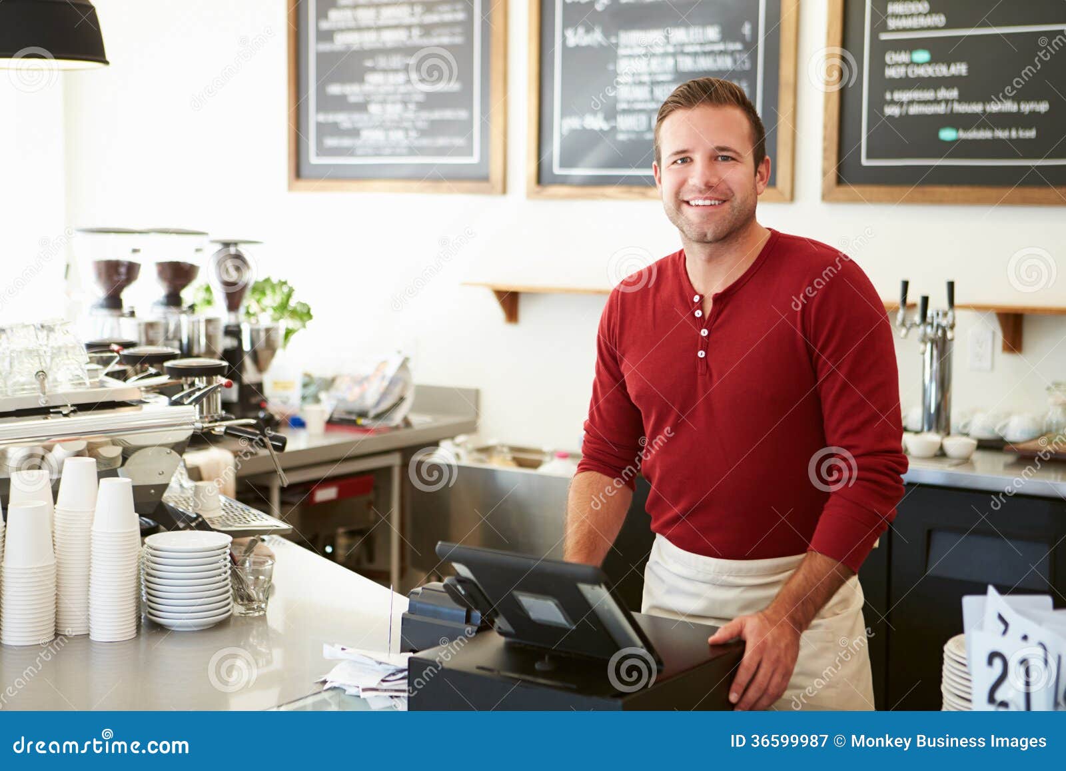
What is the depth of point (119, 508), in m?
1.986
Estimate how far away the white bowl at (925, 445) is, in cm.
311.1
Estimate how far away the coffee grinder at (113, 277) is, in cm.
363.7
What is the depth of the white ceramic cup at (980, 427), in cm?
325.8
